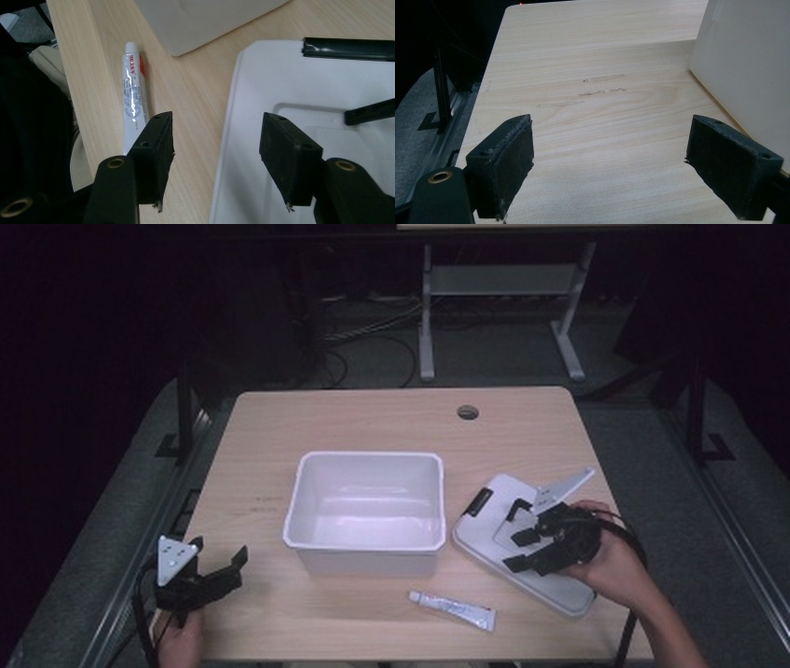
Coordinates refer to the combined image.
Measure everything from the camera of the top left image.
- Would you say the tube at (132, 88) is behind the lid at (288, 79), depth-wise, from the camera's view?
- Yes.
- I want to know how far the lid at (288, 79) is from the spot at (276, 187).
- Roughly 3.4 in in a straight line.
- Which of these is closer to the viewer: the spot at (117, 77) or the spot at (32, 56)?
- the spot at (117, 77)
